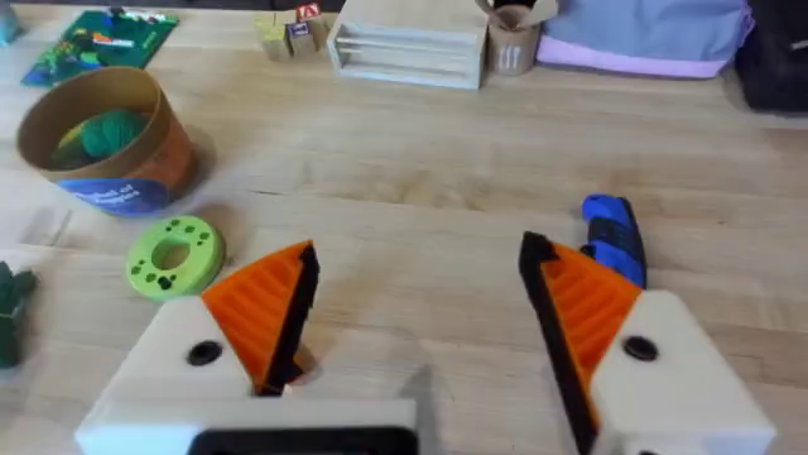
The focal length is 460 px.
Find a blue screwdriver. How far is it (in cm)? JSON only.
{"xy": [615, 236], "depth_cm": 40.6}
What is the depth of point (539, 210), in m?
0.466
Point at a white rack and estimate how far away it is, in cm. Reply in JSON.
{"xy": [410, 51], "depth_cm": 55.7}
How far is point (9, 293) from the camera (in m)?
0.443
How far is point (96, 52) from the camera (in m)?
0.655
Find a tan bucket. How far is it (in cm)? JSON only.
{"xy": [107, 139], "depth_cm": 42.6}
